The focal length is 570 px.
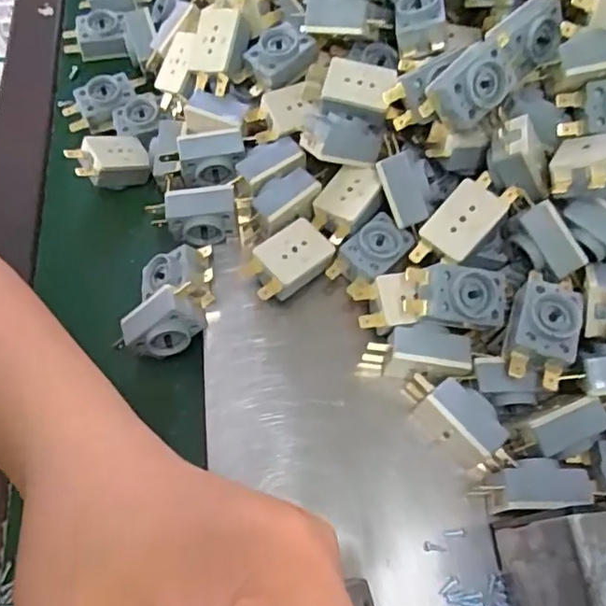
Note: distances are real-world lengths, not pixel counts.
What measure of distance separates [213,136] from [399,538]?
22.7 cm

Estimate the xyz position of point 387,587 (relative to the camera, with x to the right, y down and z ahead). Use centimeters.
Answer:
(3.7, 12.4, 25.1)

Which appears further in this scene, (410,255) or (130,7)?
(130,7)

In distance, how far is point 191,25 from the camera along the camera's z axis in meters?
0.350

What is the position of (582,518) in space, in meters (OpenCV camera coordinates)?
(0.091, 0.071, 0.192)

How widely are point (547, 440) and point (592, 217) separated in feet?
0.360

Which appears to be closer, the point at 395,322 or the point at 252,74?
the point at 395,322

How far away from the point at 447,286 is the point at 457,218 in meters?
0.039

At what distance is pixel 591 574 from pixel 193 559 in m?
0.132

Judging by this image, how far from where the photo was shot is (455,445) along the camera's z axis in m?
0.279

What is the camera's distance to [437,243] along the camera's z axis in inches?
11.42

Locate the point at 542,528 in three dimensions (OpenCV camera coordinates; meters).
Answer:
(0.087, 0.083, 0.213)

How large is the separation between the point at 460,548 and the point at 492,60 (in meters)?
0.229

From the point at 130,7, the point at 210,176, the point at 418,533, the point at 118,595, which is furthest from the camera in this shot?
the point at 130,7

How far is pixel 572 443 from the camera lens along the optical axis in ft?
0.853

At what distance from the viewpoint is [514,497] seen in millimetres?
249

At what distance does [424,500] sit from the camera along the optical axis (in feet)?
0.884

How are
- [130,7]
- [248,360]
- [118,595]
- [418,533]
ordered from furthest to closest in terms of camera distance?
[130,7]
[248,360]
[418,533]
[118,595]

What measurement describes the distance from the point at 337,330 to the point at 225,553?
7.31 inches

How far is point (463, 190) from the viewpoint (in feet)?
0.958

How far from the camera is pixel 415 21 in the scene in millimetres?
312

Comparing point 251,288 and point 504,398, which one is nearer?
point 504,398

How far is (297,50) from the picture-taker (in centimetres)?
32.8
